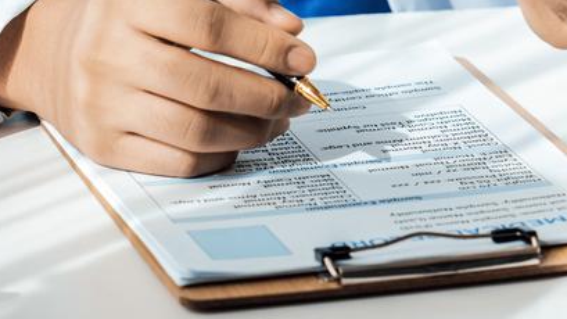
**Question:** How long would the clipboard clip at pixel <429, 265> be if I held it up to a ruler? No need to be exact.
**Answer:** 9cm

